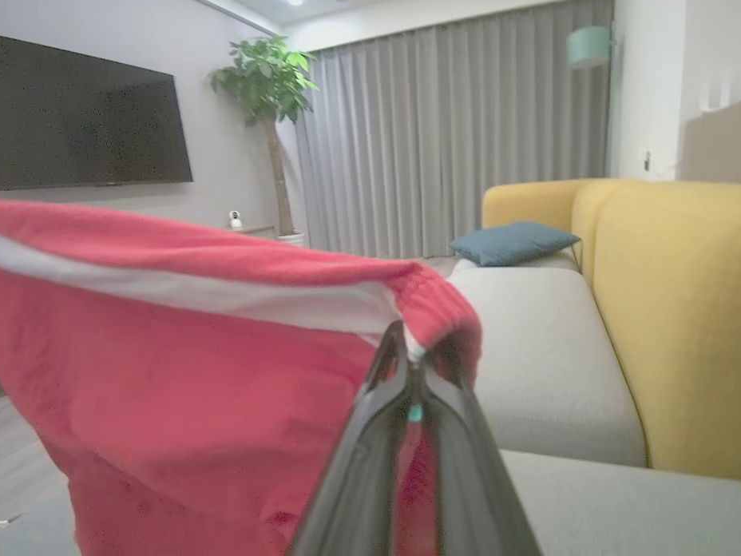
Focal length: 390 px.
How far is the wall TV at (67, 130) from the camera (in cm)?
210.8
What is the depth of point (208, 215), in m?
3.048
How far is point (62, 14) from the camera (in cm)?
205.1
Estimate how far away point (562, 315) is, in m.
1.067
